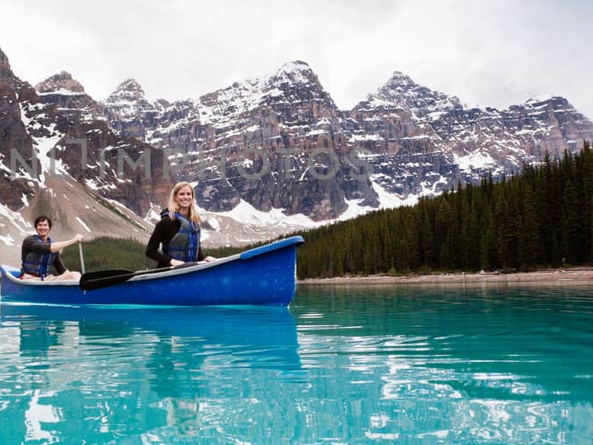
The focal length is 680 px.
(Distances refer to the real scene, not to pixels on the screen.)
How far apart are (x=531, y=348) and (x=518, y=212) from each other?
66.4 meters

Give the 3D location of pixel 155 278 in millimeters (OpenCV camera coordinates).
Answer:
(-3709, 1443, 17433)

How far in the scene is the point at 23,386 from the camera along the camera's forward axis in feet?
25.1

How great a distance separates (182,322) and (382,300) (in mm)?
17221

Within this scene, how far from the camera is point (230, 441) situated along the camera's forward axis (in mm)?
5330

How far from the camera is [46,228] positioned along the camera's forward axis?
20.7m

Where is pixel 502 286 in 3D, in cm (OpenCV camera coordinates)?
(1388, 424, 5181)

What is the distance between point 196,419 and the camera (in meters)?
6.15

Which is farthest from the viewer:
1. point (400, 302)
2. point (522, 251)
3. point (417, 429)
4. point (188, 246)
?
point (522, 251)

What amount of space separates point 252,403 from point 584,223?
6956 cm

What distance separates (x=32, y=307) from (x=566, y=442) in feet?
64.5

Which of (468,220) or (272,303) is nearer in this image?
(272,303)

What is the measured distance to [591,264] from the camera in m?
68.6

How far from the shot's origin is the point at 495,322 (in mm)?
18170

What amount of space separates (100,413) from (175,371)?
2.76 meters

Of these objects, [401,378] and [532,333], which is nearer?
[401,378]

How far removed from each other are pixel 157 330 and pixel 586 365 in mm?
8746

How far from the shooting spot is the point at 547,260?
7266cm

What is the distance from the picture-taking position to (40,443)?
5.13 metres

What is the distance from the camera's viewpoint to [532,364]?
10.1m

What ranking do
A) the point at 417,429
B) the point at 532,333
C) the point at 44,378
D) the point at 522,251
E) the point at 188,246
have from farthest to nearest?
the point at 522,251 > the point at 188,246 > the point at 532,333 > the point at 44,378 > the point at 417,429

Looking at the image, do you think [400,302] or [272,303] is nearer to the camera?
[272,303]

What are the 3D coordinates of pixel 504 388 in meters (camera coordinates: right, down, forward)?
(2.12, 1.73, 7.99)
